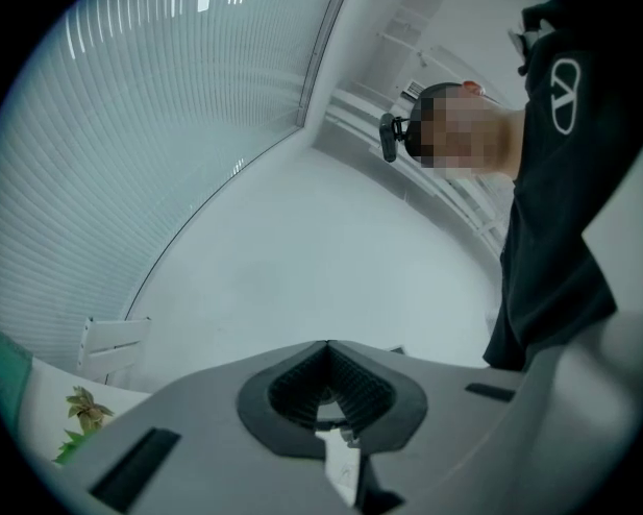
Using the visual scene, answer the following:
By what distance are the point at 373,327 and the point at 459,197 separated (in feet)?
5.19

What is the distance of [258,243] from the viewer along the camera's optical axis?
903 mm

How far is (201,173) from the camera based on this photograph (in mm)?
506

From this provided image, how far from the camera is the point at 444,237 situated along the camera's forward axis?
1.57m

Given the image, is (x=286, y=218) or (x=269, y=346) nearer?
(x=269, y=346)

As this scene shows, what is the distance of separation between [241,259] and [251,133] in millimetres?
669

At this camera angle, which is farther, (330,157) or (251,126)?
(330,157)

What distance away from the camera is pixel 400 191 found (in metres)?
1.59

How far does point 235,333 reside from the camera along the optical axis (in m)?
0.69

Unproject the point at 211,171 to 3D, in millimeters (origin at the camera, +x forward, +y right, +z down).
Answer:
(547, -474, -371)

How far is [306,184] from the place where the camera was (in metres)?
1.20

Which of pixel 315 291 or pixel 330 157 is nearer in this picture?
pixel 315 291

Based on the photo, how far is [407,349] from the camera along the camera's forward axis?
3.100ft

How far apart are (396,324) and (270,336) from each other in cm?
83.3

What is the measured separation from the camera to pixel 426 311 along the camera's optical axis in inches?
43.78

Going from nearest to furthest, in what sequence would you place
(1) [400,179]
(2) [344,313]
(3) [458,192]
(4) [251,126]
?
(4) [251,126] → (2) [344,313] → (3) [458,192] → (1) [400,179]

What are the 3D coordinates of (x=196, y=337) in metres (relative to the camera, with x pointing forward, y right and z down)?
(0.619, -0.634, 0.401)

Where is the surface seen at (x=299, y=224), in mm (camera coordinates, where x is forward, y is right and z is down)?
(1040, -147, -222)

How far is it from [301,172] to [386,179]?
972mm

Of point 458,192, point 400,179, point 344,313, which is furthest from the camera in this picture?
point 400,179

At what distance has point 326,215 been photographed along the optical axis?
1139 mm

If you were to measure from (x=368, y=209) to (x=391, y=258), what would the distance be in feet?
1.54

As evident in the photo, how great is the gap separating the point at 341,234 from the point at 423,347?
1.09 meters
